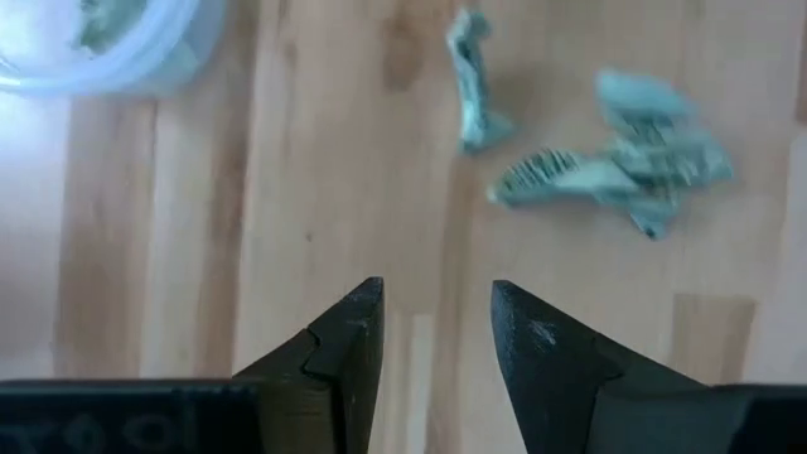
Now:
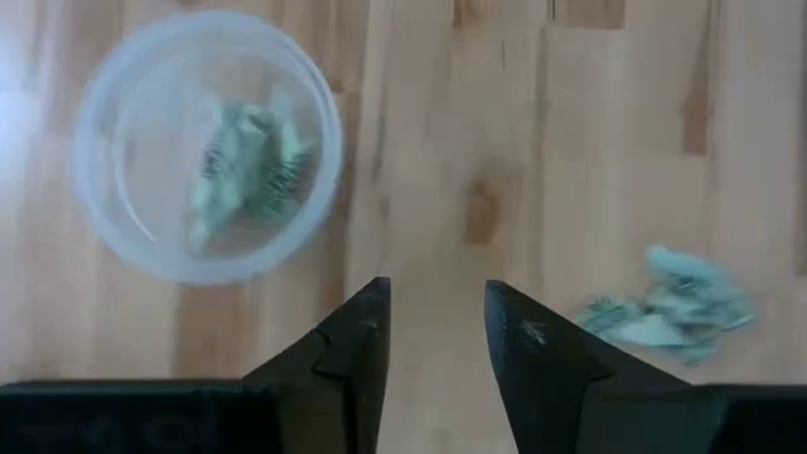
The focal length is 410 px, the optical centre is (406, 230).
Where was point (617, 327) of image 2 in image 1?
[557, 177]
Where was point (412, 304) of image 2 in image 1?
[326, 163]
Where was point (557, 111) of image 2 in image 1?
out of view
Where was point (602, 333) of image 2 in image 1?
[542, 189]
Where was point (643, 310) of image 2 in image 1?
[590, 157]
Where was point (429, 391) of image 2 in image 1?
[345, 259]
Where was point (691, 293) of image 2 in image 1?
[652, 137]
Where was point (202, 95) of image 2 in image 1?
out of view
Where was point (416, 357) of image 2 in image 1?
[331, 221]
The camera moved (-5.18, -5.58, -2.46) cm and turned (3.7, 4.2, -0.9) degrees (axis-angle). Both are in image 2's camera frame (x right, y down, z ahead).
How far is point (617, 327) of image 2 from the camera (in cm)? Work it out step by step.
Match in image 1: (557, 177)
Lens distortion: small
Corrected for the turn = (557, 177) rotated by (-3.7, -4.2, 0.9) degrees = (523, 207)
Disparity in y = 207 - 327 = -120 px
Pixels from centre = 207 - 230 = -23 px
Depth = (focal length * move down - pixels from centre * move ahead) / disparity = (410 * (-5.58) - (-23) * (-2.46)) / (-120) = (-2287.8 - 56.58) / (-120) = -2344.38 / (-120) = 19.5 cm
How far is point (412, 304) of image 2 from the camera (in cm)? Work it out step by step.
Match in image 1: (326, 163)
Lens distortion: small
Corrected for the turn = (326, 163) rotated by (-3.7, -4.2, 0.9) degrees = (296, 188)
Disparity in x = 296 - 412 = -116 px
Pixels from centre = 296 - 406 = -110 px
Depth = (focal length * move right - pixels from centre * move ahead) / disparity = (410 * (-5.18) - (-110) * (-2.46)) / (-116) = (-2123.8 - 270.6) / (-116) = -2394.4 / (-116) = 20.6 cm
